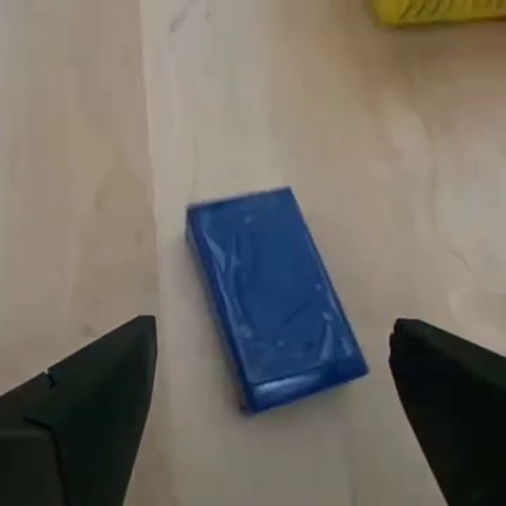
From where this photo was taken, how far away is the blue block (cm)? 12.9 centimeters
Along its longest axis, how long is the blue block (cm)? 6.2 centimeters
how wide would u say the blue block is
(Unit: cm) 3.5 centimeters
